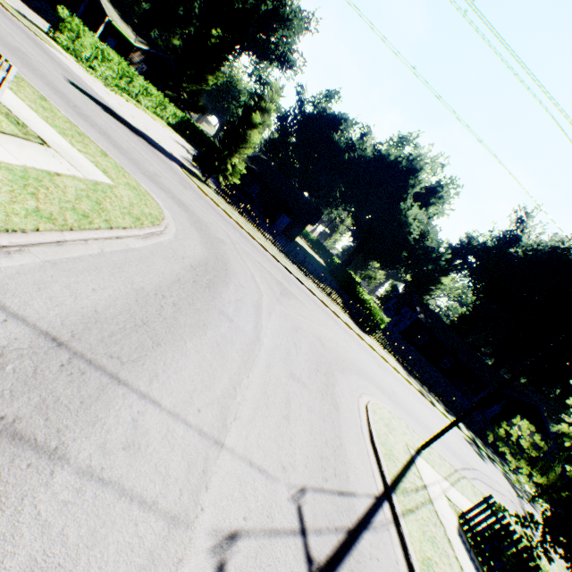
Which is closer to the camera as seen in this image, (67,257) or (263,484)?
(263,484)

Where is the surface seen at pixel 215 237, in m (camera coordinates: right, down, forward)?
(-3.17, -2.20, 12.93)

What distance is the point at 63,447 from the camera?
288 cm

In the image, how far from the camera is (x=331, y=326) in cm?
1636

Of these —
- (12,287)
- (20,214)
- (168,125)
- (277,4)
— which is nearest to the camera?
(12,287)

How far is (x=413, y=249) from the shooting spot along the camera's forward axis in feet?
124

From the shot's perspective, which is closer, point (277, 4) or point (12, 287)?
point (12, 287)

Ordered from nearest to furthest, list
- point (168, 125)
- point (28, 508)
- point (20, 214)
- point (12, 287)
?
point (28, 508), point (12, 287), point (20, 214), point (168, 125)

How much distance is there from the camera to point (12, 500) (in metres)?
2.35

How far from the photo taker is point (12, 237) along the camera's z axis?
4.30 metres

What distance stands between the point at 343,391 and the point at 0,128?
11.6 m

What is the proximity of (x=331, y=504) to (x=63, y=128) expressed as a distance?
12756 mm

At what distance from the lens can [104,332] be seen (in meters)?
4.35

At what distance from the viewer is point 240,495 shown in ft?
12.8

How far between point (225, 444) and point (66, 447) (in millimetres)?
2136

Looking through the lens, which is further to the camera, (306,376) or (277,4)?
(277,4)

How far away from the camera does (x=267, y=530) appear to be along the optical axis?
12.5ft

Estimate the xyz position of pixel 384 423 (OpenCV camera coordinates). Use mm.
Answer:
(3504, 4868, 10148)

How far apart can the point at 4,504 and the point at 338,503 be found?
4.92m

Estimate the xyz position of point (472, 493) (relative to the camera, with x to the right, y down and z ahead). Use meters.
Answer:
(7.39, 8.24, 11.34)

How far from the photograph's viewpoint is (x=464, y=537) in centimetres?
779

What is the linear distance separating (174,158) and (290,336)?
1753 centimetres

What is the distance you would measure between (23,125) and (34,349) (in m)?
7.30
